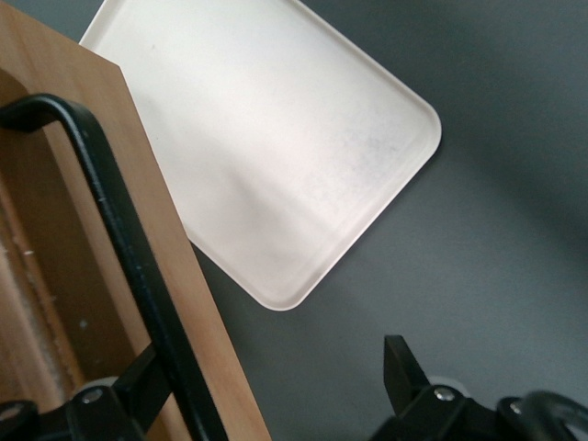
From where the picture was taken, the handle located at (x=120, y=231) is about 11.7 cm away.
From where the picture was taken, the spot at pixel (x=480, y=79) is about 34.4 cm away.
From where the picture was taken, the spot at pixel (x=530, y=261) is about 35.1 cm away.
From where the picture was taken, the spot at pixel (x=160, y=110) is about 40.5 cm away.
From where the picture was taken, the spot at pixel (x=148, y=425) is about 11.5 cm away.
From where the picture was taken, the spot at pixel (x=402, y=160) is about 36.3 cm away.
